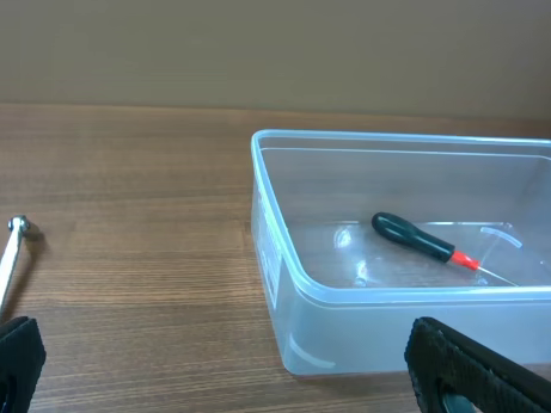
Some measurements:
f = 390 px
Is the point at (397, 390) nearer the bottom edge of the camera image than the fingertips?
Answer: Yes.
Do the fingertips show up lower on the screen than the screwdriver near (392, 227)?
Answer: Yes.
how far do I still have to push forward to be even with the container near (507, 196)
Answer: The remaining forward travel before the fingers are even with the container near (507, 196) is 28 centimeters.
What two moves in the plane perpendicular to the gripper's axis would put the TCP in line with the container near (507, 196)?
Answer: In the gripper frame, pointing the fingers straight at the container near (507, 196) calls for a shift of 29 centimeters right and 10 centimeters down.
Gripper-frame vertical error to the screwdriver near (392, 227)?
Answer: For the arm to point straight at the screwdriver near (392, 227), its up/down shift in the end effector's frame is 12 centimeters down.
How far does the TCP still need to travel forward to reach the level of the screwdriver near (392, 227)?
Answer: Projected onto the approach axis, the distance from the fingertips to the screwdriver near (392, 227) comes to 25 centimeters.
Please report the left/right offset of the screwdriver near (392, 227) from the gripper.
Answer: The left/right displacement of the screwdriver near (392, 227) relative to the tool tip is 16 centimeters right.
